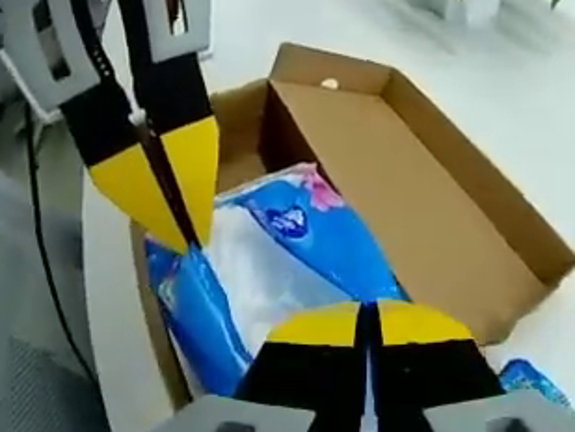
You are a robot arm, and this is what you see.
| viewer distance to the surface at 419,326 | 91 mm |
| camera depth of the surface at 505,168 | 377 mm |
| point-to-point distance the surface at 384,205–the surface at 168,354 | 188 mm |
